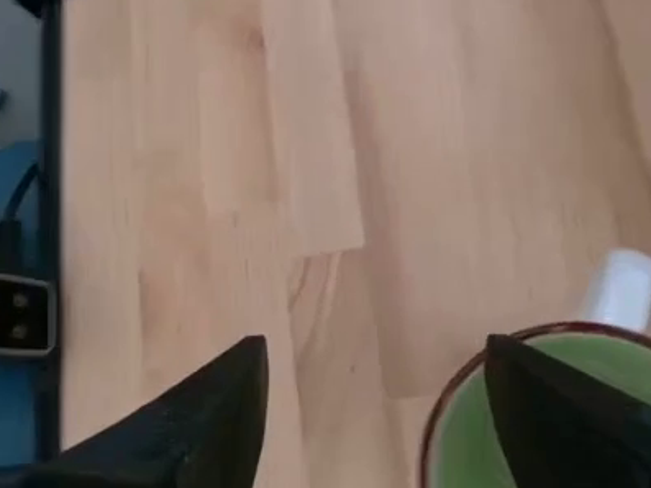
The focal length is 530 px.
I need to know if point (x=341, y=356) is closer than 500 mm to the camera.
yes

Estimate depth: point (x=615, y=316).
234 mm

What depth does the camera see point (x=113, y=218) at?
331 mm

